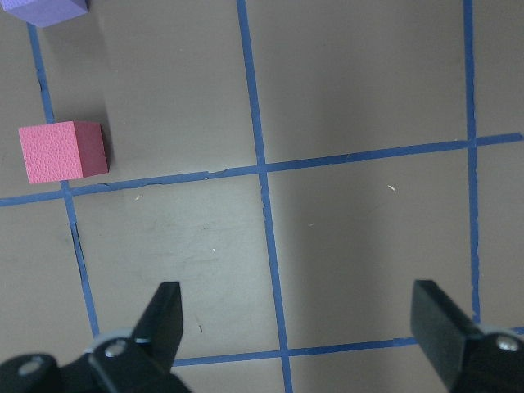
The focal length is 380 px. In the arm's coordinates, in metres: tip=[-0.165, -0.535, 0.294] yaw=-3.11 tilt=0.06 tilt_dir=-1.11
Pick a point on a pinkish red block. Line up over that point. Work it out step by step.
Pinkish red block: at (60, 151)
Going straight down, the gripper lands at: (290, 189)
Gap right in the picture ≈ -0.234 m
Gap up in the picture ≈ 0.051 m
Picture right, in the arm's axes = (cos(yaw), sin(yaw)) = (cos(-3.11), sin(-3.11)) = (-1.000, -0.032)
Picture up, in the arm's axes = (-sin(yaw), cos(yaw)) = (0.032, -1.000)
Move = gap right × picture right + gap up × picture up = -0.234 × (-1.000, -0.032) + 0.051 × (0.032, -1.000) = (0.236, -0.044) m
Goal = tip + move = (-0.165, -0.535) + (0.236, -0.044) = (0.071, -0.579) m
Distance to move = √(0.236² + (-0.044)²) = 0.240 m
Lined up before moving (within 0.02 m)? 0.240 ≥ 0.02, so no
